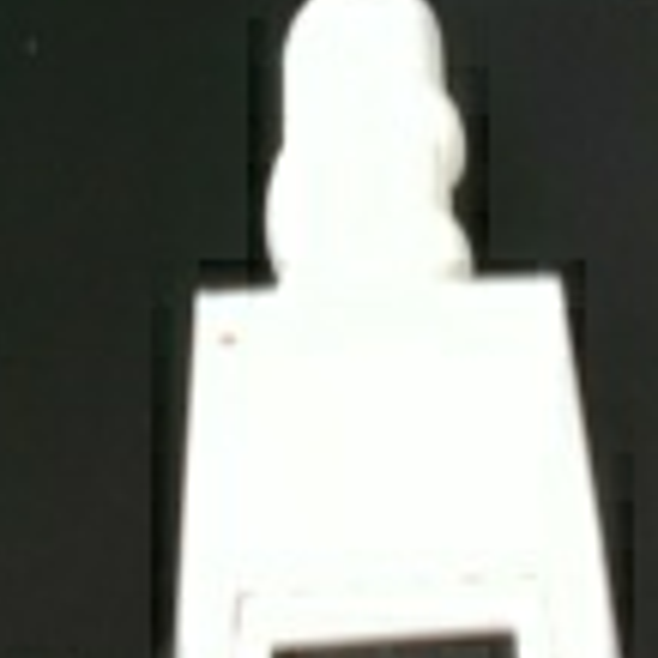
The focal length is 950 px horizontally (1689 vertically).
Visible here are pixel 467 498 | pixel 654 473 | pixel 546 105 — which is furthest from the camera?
pixel 546 105

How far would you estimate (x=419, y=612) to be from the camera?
0.074 m

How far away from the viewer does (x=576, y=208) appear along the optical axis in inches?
5.61

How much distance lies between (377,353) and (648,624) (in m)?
0.051

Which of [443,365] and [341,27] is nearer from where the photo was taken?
[443,365]

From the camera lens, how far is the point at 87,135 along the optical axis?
5.96 inches

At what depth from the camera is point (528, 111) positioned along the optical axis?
0.151m

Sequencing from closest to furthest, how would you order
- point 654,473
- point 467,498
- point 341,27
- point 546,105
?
point 467,498 → point 341,27 → point 654,473 → point 546,105

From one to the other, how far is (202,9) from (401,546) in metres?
0.100

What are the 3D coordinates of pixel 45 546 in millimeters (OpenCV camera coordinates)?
(-36, 15, 122)

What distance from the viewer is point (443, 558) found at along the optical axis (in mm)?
76

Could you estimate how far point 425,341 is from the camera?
83 millimetres

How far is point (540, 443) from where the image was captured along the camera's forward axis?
7.9cm

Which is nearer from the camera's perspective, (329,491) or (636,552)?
(329,491)

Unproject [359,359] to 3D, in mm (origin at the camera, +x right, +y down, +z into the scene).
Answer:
(3, 1, 82)

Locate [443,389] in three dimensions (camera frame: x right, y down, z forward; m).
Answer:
(0.010, 0.003, 0.081)

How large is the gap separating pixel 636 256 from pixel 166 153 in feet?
0.237

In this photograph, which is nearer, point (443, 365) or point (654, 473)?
point (443, 365)

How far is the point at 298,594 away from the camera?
76mm

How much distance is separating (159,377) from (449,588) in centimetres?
6.6

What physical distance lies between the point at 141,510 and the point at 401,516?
55 millimetres

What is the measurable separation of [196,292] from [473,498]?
0.225 ft

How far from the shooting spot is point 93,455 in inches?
5.01
